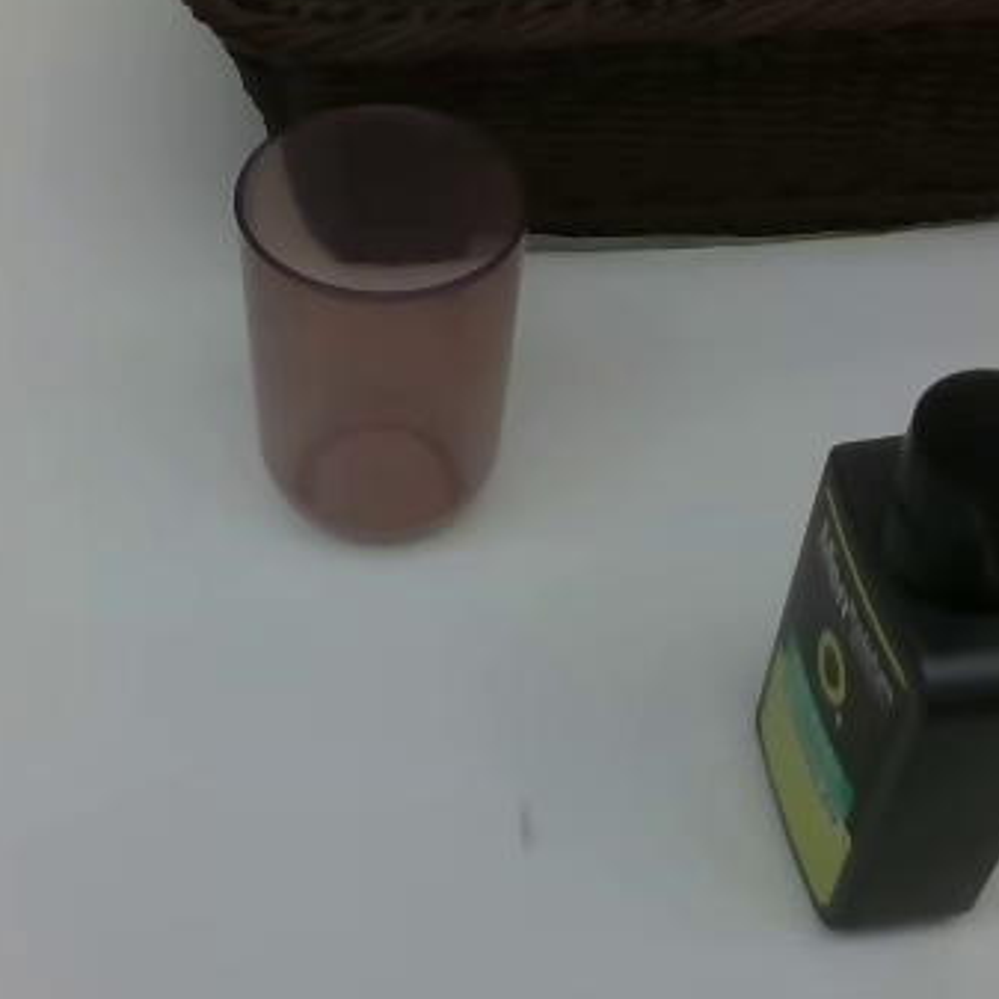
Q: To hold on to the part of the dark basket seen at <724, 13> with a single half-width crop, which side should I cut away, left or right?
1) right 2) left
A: 2
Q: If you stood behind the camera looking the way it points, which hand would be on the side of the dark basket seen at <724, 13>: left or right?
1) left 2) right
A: 2
